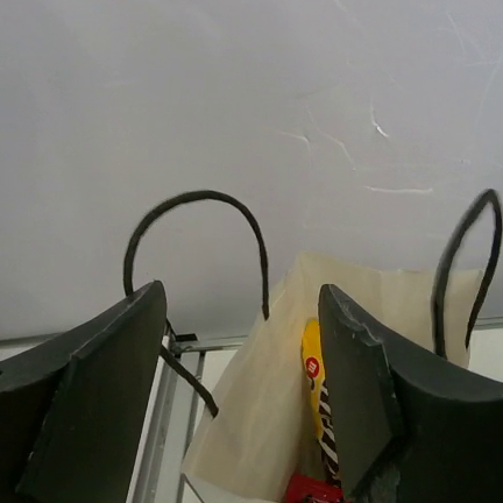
The forward distance from the fingertips along the gripper's axis to the yellow packet at (314, 377) is 3.1 cm.
Distance from the fingertips to the red packet at (312, 494): 21.0 cm.
To grasp the yellow packet at (314, 377), the jaws have to slide right.
